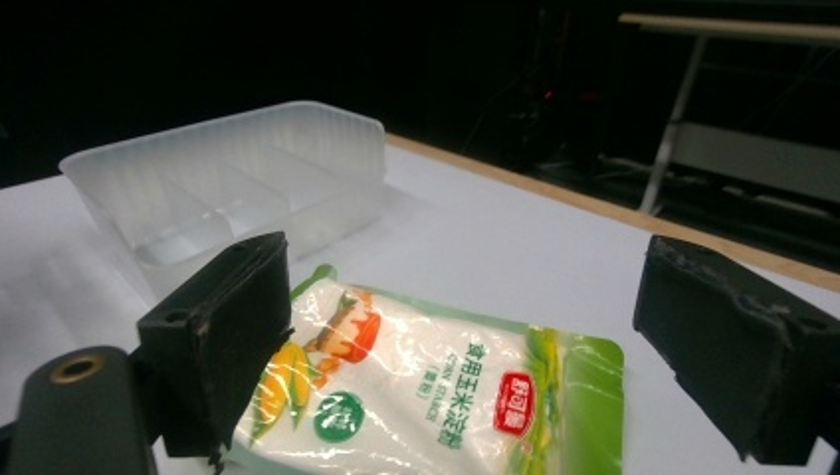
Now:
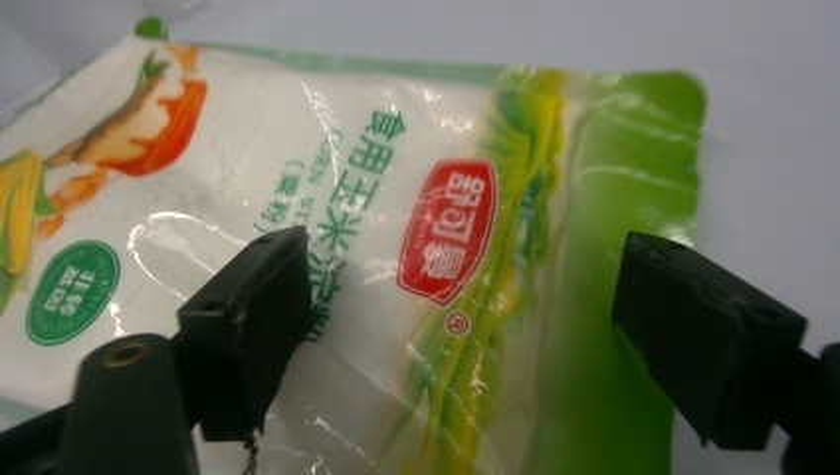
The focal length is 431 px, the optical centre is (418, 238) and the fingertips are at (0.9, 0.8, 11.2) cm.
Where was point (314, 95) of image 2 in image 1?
[437, 330]
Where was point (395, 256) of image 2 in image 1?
[492, 416]
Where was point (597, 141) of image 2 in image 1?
[574, 368]
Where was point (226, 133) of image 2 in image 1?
[393, 344]
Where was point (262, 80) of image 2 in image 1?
[409, 317]
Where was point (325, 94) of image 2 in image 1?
[443, 330]
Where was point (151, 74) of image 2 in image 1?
[346, 305]
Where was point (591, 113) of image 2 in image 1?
[570, 353]
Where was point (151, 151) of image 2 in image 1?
[353, 349]
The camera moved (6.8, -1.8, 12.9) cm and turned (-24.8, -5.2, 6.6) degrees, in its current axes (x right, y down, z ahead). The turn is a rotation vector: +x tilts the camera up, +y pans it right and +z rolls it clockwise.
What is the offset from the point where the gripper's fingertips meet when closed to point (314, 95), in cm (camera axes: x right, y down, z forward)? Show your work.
Same point in image 1: (437, 330)
Lens distortion: small
With the camera's turn undone = (437, 330) rotated by (24.8, 5.2, -6.6) degrees = (477, 136)
Parallax in x = 477 - 314 = 163 px
Pixels from centre = 477 - 418 = 59 px
Depth = (focal length × move right - pixels from centre × move ahead) / parallax = (431 × 6.8 - 59 × 12.9) / 163 = (2930.8 - 761.1) / 163 = 2169.7 / 163 = 13.3 cm
Right of the camera = (x - centre x) × depth / focal length = (314 - 418) × 13.3 / 431 = -3.2 cm
Down from the camera = (y - centre y) × depth / focal length = (95 - 238) × 13.3 / 431 = -4.4 cm
Offset = (right, down, depth) - fingertips = (-3.2, -4.4, 13.3) - (0.9, 0.8, 11.2) = (-4.1, -5.2, 2.1) cm
Between the fingers? no
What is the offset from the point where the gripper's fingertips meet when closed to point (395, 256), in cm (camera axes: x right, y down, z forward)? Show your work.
Same point in image 1: (492, 416)
Lens distortion: small
With the camera's turn undone = (492, 416) rotated by (24.8, 5.2, -6.6) degrees = (535, 211)
Parallax in x = 535 - 395 = 140 px
Pixels from centre = 535 - 418 = 117 px
Depth = (focal length × move right - pixels from centre × move ahead) / parallax = (431 × 6.8 - 117 × 12.9) / 140 = (2930.8 - 1509.3) / 140 = 1421.5 / 140 = 10.2 cm
Right of the camera = (x - centre x) × depth / focal length = (395 - 418) × 10.2 / 431 = -0.5 cm
Down from the camera = (y - centre y) × depth / focal length = (256 - 238) × 10.2 / 431 = 0.4 cm
Offset = (right, down, depth) - fingertips = (-0.5, 0.4, 10.2) - (0.9, 0.8, 11.2) = (-1.4, -0.4, -1.0) cm
Between the fingers? yes
